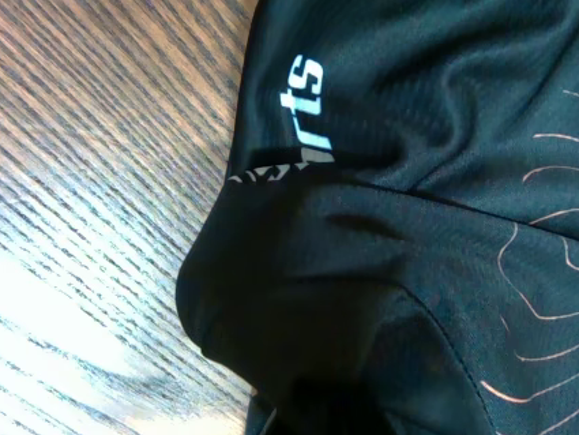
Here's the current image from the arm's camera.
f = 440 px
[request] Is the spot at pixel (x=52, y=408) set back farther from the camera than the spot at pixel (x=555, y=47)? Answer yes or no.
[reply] Yes.
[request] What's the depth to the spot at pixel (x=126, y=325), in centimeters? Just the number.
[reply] 12.3
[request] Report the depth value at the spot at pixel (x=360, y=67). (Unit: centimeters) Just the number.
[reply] 10.3
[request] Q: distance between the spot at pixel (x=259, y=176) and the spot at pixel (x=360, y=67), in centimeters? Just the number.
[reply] 3.5
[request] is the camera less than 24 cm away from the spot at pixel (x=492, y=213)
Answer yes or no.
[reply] Yes.
